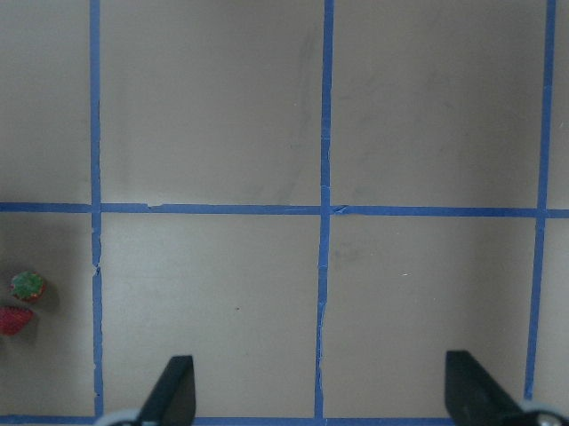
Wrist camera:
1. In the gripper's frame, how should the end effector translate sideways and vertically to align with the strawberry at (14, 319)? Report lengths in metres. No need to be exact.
0.29 left and 0.08 down
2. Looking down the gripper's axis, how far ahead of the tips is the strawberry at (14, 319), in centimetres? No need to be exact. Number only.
25
